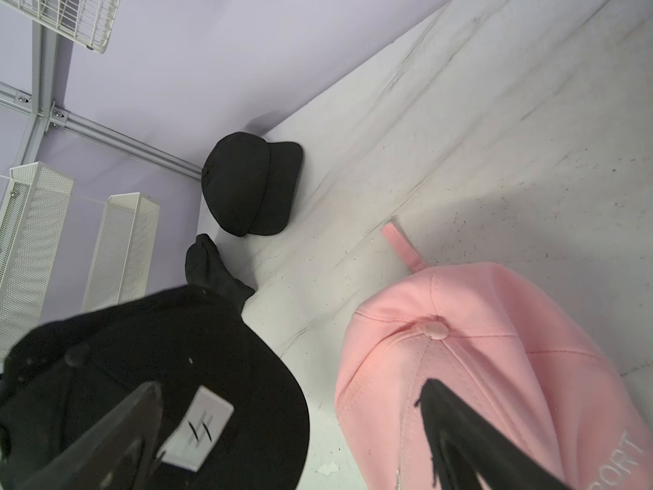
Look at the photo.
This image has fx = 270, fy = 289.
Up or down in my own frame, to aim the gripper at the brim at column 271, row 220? Down
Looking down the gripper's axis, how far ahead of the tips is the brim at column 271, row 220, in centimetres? 41.9 centimetres
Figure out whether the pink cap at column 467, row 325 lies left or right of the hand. Right
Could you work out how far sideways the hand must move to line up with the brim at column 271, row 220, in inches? Left 1.3 inches
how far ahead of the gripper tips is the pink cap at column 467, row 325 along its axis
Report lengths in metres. 0.073 metres
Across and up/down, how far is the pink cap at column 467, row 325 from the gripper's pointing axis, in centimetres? Right 11.4 centimetres, down 3.6 centimetres
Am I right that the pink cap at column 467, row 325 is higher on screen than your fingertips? Yes
